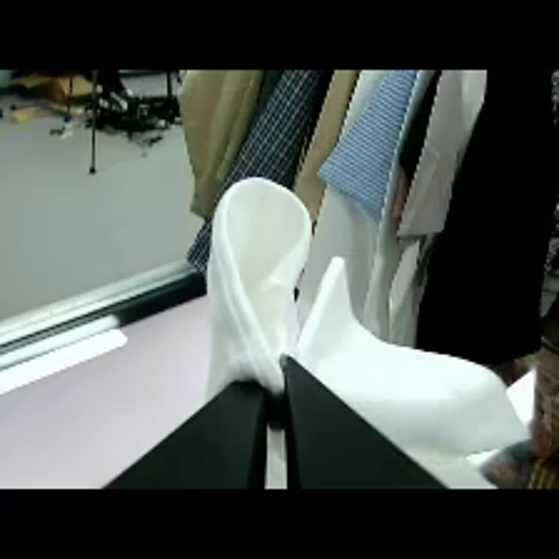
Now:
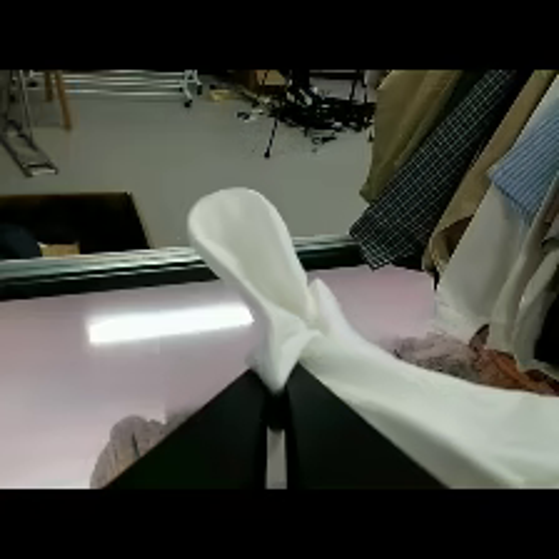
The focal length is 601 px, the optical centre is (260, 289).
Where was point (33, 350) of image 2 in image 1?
out of view
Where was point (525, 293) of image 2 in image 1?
[391, 295]
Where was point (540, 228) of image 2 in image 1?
[390, 224]
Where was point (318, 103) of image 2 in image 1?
[136, 105]
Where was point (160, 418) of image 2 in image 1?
out of view
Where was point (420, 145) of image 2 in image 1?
[240, 151]
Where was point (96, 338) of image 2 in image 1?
out of view
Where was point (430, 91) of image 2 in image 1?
[236, 88]
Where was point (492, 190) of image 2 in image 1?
[330, 191]
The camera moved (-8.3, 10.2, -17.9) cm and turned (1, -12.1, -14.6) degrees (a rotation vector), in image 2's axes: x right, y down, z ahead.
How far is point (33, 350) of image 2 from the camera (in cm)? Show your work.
In image 1: out of view, so can't triangulate
Estimated depth ≈ 98.9 cm
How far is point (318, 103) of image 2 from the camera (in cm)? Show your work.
In image 1: (136, 105)
Lens distortion: small
Corrected for the turn = (136, 105) rotated by (-1, 12.1, 14.6) degrees = (311, 110)
Shift in x = 311 - 318 = -7 px, too small to triangulate
Estimated depth ≈ 522.2 cm
